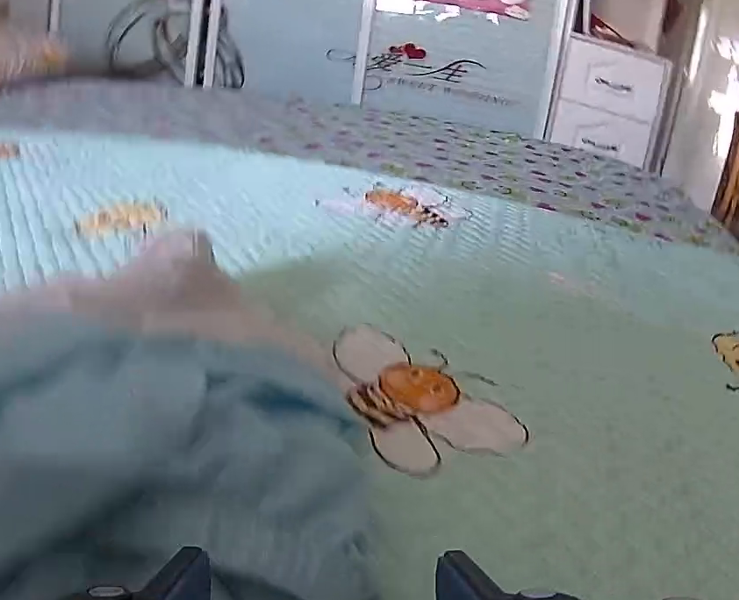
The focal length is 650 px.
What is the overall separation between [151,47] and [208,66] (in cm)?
26.2

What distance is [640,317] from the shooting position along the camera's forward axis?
484 millimetres

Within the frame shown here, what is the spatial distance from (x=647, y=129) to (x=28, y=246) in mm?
2256

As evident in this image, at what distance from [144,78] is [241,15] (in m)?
0.479

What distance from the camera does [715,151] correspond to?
3008mm

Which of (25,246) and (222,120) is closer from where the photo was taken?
(25,246)

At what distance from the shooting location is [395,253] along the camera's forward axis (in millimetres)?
526

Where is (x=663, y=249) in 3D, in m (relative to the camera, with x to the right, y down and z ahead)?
(0.335, -0.067, 0.701)

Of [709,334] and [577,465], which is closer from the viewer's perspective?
[577,465]

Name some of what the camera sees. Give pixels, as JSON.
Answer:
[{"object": "garment", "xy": [44, 449]}]

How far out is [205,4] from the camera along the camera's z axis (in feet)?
7.671

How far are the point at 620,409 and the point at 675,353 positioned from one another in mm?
119

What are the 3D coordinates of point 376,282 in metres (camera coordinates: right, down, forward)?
(0.005, -0.013, 0.463)

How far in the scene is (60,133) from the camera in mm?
842

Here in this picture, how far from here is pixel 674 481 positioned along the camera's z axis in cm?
29.0

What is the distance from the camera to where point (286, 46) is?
2367mm

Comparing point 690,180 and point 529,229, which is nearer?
point 529,229

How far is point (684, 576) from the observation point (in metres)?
0.229
